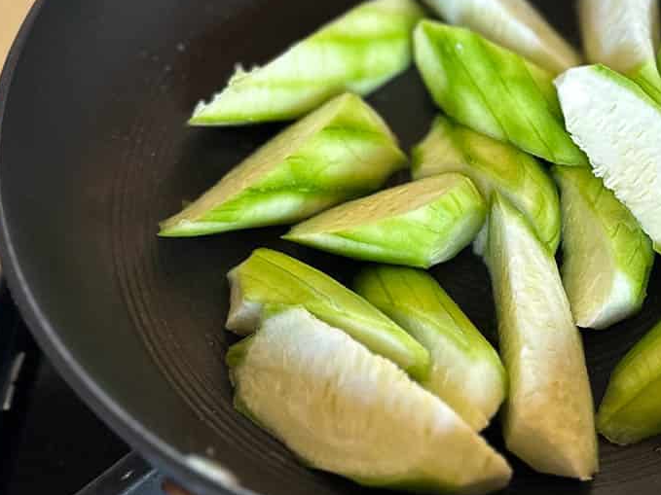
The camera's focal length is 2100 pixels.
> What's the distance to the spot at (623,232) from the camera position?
23.9 inches
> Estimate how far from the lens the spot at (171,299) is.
23.1 inches
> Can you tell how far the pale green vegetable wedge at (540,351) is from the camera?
22.4 inches
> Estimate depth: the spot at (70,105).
23.9 inches
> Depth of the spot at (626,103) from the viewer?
24.4 inches
